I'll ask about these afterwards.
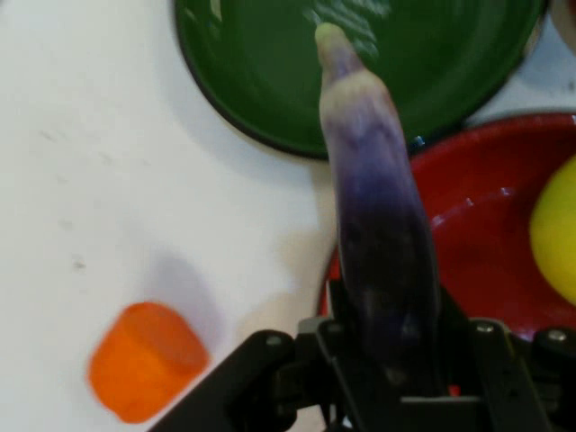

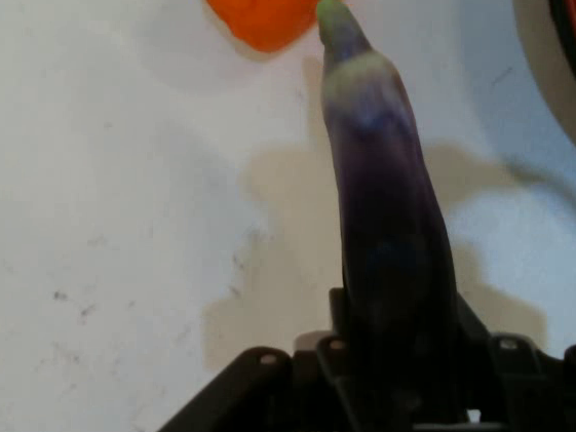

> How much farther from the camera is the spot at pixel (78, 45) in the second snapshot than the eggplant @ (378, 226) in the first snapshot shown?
0.150 m
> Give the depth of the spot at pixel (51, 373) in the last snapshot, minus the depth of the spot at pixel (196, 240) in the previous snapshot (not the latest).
-0.054 m
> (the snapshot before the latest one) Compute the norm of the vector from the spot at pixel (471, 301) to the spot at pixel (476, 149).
0.086 m
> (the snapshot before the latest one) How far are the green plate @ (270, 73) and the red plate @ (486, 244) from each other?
0.167 m
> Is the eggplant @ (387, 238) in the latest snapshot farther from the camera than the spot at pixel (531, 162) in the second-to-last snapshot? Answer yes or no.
No
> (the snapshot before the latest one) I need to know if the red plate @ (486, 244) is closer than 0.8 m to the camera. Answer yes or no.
Yes
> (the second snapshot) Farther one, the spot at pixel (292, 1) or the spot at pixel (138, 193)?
The spot at pixel (138, 193)
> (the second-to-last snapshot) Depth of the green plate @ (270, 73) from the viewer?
0.347 m
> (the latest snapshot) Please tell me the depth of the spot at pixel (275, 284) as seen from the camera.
0.280 m
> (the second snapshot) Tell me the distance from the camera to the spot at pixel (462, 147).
0.265 m
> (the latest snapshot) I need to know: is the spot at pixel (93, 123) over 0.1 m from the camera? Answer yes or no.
Yes
